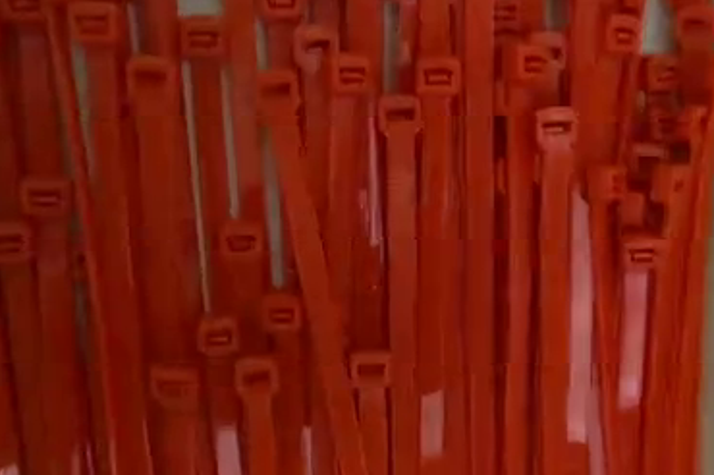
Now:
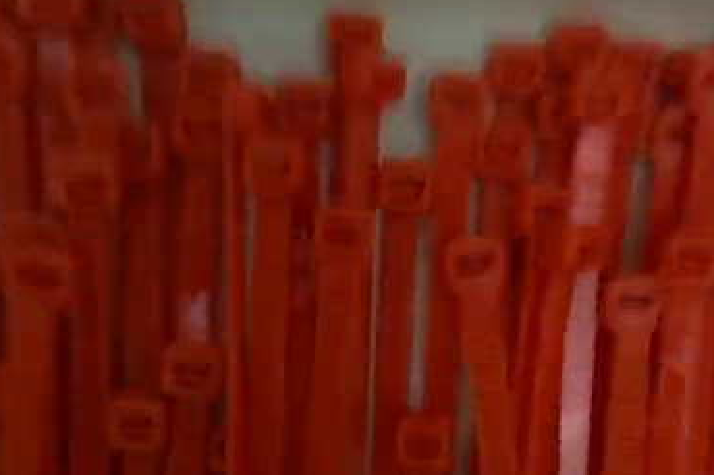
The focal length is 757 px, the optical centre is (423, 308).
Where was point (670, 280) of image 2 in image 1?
[423, 94]
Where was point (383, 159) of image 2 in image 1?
[180, 15]
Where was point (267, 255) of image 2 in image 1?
[94, 98]
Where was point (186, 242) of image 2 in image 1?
[26, 92]
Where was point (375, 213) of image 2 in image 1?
[180, 61]
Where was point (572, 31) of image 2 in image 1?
out of view
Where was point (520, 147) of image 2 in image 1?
out of view
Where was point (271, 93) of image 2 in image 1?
out of view
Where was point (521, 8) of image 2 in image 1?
out of view
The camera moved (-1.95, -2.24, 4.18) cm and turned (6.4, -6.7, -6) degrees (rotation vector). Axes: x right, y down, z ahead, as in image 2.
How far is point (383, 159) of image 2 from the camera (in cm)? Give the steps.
Same point in image 1: (180, 15)
Lens distortion: small
With the camera's turn undone = (180, 15) rotated by (-6.4, 6.7, 6) degrees = (307, 97)
Parallax in x = 307 - 383 = -76 px
Pixels from centre = 307 - 423 = -116 px
Depth = (focal length × move right - pixels from centre × move ahead) / parallax = (757 × (-1.95) - (-116) × 4.18) / (-76) = (-1476.15 - (-484.88)) / (-76) = -991.27 / (-76) = 13.0 cm
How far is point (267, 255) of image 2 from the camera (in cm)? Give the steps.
Same point in image 1: (94, 98)
Lens distortion: small
With the camera's turn undone = (94, 98) rotated by (-6.4, 6.7, 6) degrees = (219, 167)
Parallax in y = 167 - 255 = -88 px
Pixels from centre = 167 - 308 = -141 px
Depth = (focal length × move down - pixels from centre × move ahead) / parallax = (757 × (-2.24) - (-141) × 4.18) / (-88) = (-1695.68 - (-589.38)) / (-88) = -1106.3 / (-88) = 12.6 cm
